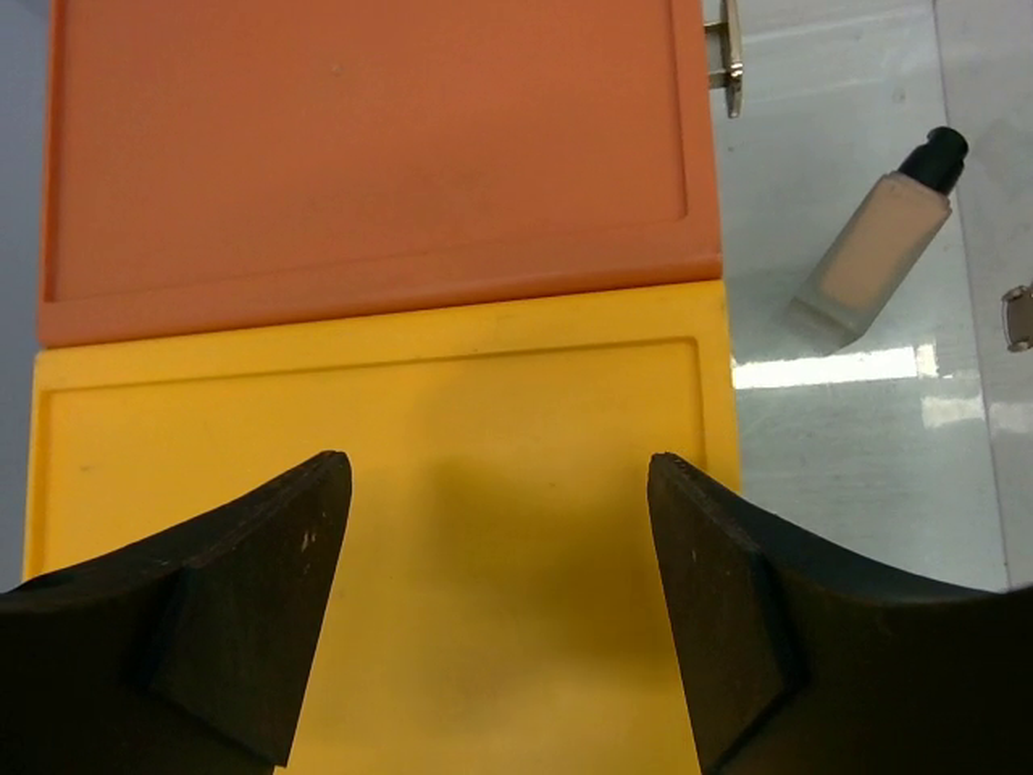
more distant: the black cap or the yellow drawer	The black cap.
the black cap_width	2.1 cm.
